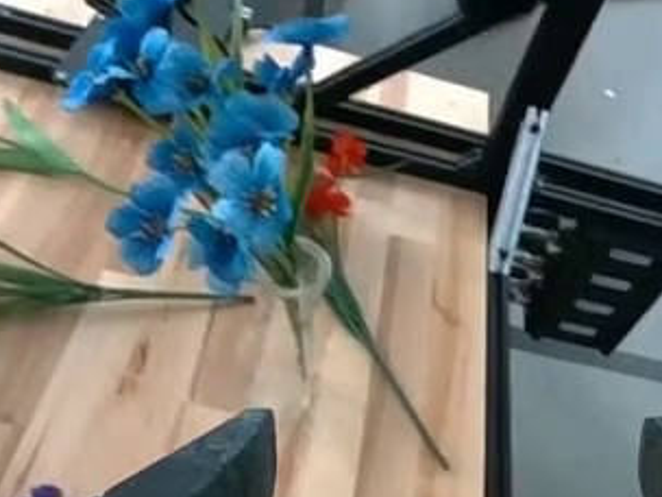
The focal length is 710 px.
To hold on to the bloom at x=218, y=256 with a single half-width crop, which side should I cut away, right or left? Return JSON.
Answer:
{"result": "right"}
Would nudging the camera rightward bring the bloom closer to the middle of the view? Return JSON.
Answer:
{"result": "no"}
